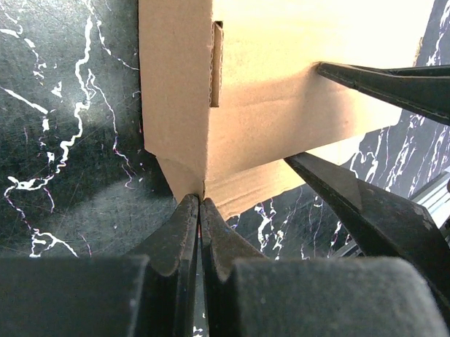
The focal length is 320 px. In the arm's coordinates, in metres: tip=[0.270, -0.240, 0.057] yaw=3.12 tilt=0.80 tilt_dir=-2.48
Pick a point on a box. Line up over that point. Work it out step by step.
Box: at (242, 108)
Where the gripper would land: (169, 184)
Gap right in the image: about 0.012 m
Gap up in the image: about 0.046 m
Image right, in the arm's axes = (cos(yaw), sin(yaw)) = (cos(3.12), sin(3.12)) = (-1.000, 0.022)
Image up, in the arm's axes = (-sin(yaw), cos(yaw)) = (-0.022, -1.000)
Move = gap right * image right + gap up * image up = 0.012 * (-1.000, 0.022) + 0.046 * (-0.022, -1.000) = (-0.013, -0.046) m
New position = tip + move = (0.270, -0.240) + (-0.013, -0.046) = (0.257, -0.286) m
Length of the move = sqrt((-0.013)^2 + (-0.046)^2) = 0.048 m
Lined up before moving (within 0.02 m)? 0.048 >= 0.02, so no
